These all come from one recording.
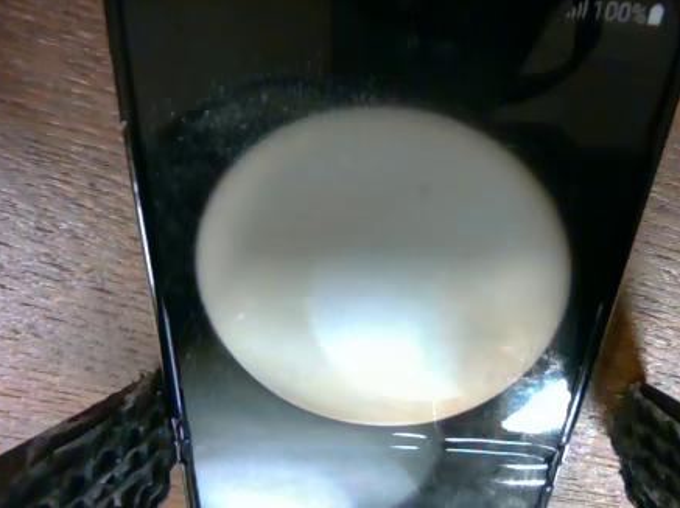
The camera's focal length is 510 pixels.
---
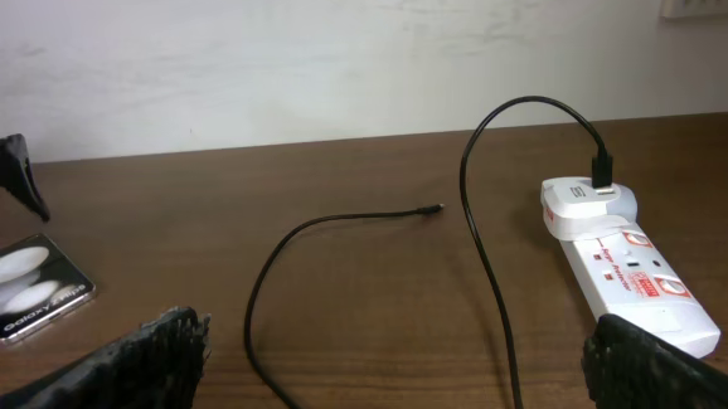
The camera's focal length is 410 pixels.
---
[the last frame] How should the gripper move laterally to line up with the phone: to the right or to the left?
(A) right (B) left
B
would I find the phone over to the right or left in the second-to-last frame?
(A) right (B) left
A
